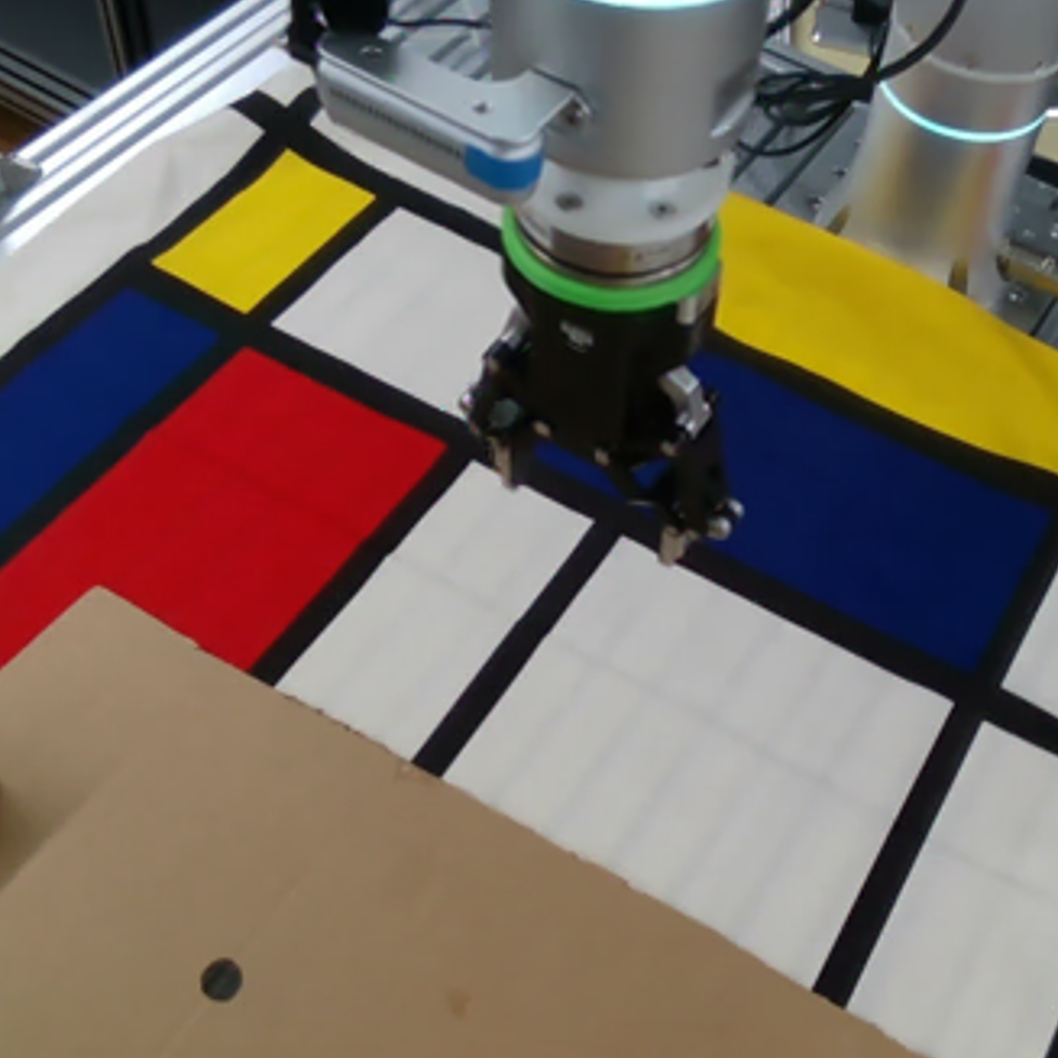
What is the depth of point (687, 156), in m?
0.529
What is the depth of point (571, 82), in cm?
50.0
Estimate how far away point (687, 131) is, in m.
0.520
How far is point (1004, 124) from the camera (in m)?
1.013
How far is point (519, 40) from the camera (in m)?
0.501
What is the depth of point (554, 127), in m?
0.518
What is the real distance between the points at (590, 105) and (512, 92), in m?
0.035
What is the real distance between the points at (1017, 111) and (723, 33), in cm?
56.8
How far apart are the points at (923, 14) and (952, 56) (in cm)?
3.4
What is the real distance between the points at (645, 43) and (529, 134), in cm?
6.2
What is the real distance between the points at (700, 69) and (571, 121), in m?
0.049
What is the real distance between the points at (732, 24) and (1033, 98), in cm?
56.9
